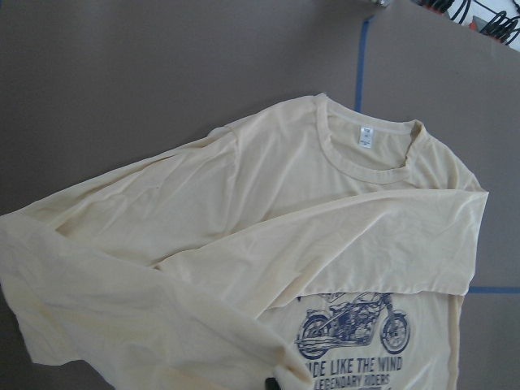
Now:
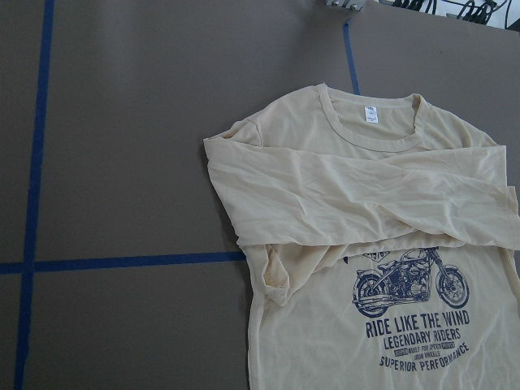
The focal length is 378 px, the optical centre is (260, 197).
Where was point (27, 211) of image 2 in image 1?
out of view
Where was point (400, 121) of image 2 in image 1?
[394, 149]
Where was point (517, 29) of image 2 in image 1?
out of view
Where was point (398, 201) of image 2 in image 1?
[368, 241]
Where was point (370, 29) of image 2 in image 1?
[391, 32]
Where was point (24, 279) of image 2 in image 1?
out of view
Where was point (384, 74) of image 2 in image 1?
[392, 91]
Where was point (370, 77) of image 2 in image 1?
[376, 92]
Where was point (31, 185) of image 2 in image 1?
out of view
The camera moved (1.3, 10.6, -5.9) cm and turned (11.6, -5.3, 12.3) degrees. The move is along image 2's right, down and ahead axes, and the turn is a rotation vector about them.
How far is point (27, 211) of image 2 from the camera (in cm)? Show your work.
In image 1: out of view, so can't triangulate
Depth by eye ~ 36.1 cm
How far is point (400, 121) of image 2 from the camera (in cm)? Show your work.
In image 1: (394, 149)
Lens distortion: small
Corrected for the turn = (394, 149) rotated by (-11.6, 5.3, -12.3) degrees = (427, 193)
Shift in y = 193 - 121 = 72 px
Pixels from centre = 193 - 197 = -4 px
Depth = (focal length * move down - pixels from centre * move ahead) / shift = (378 * 10.6 - (-4) * (-5.9)) / 72 = (4006.8 - 23.6) / 72 = 3983.2 / 72 = 55.3 cm
